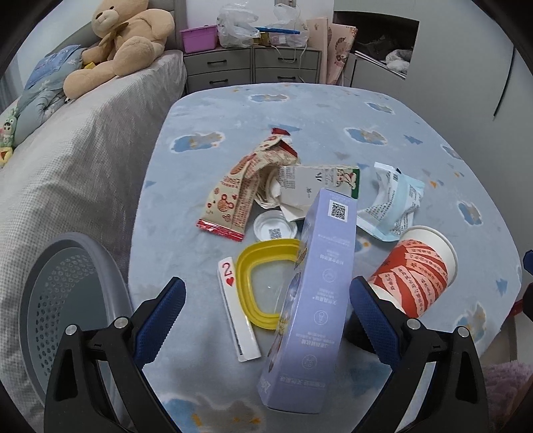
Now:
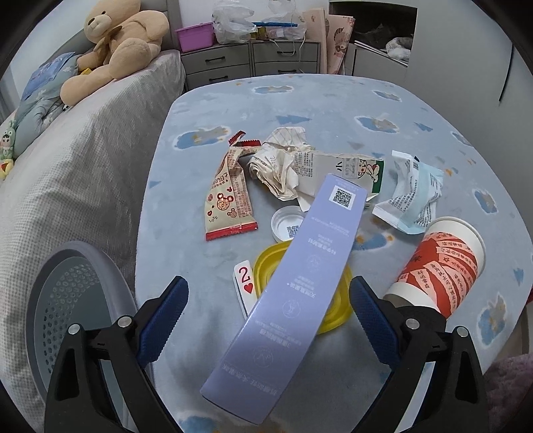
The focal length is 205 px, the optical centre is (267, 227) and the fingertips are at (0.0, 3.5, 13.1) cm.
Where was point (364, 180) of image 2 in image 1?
[343, 188]
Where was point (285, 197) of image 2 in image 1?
[268, 205]
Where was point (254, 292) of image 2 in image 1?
[235, 286]
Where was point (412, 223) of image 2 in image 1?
[388, 231]
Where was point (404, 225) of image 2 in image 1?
[380, 233]
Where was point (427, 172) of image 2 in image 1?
[407, 183]
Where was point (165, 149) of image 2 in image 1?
[162, 151]
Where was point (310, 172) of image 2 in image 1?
[293, 184]
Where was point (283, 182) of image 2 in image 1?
[267, 190]
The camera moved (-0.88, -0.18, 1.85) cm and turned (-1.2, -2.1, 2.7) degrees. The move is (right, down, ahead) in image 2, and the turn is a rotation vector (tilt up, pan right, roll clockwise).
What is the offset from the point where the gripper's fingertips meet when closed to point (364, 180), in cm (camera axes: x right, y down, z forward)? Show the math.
Match in image 1: (343, 188)
Lens distortion: too large to triangulate
Depth by eye: about 17.6 cm
Right of the camera: about 9.2 cm
Down from the camera: about -4.5 cm
Offset = (right, down, depth) - fingertips = (9.2, -4.5, 17.6) - (0.0, 3.5, 13.1) = (9.2, -8.0, 4.5) cm
Is that point where the fingertips would close? no
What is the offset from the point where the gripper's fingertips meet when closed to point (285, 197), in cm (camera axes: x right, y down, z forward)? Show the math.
Match in image 1: (268, 205)
Lens distortion: small
Without the rotation = (268, 205) rotated by (1.2, 2.1, -2.7) degrees = (274, 200)
Disparity in x = 274 - 285 = -11 px
Pixels from centre = 274 - 267 = 7 px
Depth = (focal length * move right - pixels from centre * move ahead) / disparity = (205 * (-0.88) - 7 * 1.85) / (-11) = (-180.4 - 12.95) / (-11) = -193.35 / (-11) = 17.6 cm
Right of the camera = (x - centre x) * depth / focal length = (285 - 267) * 17.6 / 205 = 1.5 cm
Down from the camera = (y - centre y) * depth / focal length = (197 - 227) * 17.6 / 205 = -2.6 cm
Offset = (right, down, depth) - fingertips = (1.5, -2.6, 17.6) - (0.0, 3.5, 13.1) = (1.5, -6.1, 4.5) cm
Is that point where the fingertips would close? no
